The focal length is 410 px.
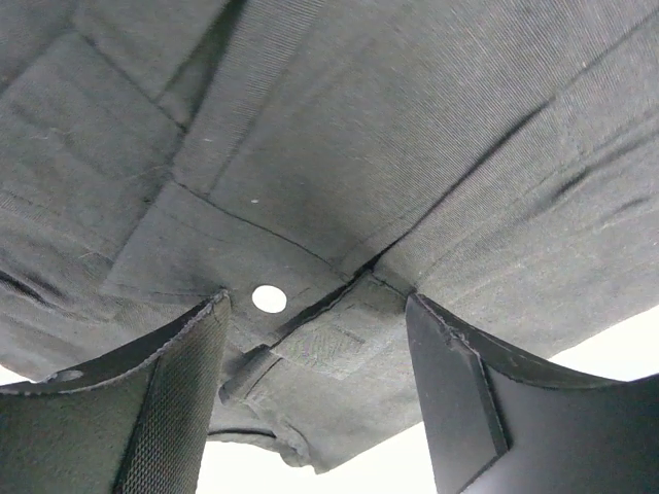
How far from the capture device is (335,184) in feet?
0.394

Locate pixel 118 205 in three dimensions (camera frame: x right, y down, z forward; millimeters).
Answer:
(-61, -13, 115)

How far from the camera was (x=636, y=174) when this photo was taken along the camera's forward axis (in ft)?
0.429

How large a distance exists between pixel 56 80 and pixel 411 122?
8.7 centimetres

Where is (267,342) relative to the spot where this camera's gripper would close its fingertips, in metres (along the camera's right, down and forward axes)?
(-0.021, 0.017, 0.005)

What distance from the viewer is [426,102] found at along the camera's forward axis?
10.7cm

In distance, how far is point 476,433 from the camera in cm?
8.5

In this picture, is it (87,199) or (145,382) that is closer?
(145,382)

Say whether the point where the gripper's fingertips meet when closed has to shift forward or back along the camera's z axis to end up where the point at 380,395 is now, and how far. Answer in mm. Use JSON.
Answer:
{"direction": "forward", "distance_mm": 50}

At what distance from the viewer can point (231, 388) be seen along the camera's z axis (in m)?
0.178

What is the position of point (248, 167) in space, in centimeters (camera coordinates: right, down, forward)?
(-2.3, -2.3, 11.2)

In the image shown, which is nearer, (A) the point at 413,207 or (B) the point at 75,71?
(B) the point at 75,71

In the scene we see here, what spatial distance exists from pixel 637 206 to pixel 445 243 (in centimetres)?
6.9

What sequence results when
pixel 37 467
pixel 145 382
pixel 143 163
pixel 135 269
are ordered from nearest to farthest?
pixel 37 467 → pixel 145 382 → pixel 143 163 → pixel 135 269

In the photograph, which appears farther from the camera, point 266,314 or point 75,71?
point 266,314

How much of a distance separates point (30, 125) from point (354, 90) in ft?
0.260

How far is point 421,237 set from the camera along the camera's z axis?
0.132 m

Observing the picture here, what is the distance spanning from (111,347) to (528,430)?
5.91 inches

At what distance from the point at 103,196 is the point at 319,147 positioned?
0.062 meters

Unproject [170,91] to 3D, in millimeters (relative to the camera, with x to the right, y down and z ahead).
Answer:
(-39, -39, 98)

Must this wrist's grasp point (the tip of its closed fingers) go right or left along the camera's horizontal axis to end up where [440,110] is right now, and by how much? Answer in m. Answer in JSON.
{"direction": "right", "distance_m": 0.033}

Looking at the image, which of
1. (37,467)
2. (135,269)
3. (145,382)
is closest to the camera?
(37,467)

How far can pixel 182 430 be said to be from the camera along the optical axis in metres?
0.098

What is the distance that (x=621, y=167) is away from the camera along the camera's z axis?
0.423 feet

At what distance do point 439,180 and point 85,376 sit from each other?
0.101 meters

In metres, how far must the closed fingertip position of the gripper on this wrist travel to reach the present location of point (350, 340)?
0.023

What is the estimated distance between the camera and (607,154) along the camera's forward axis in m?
0.126
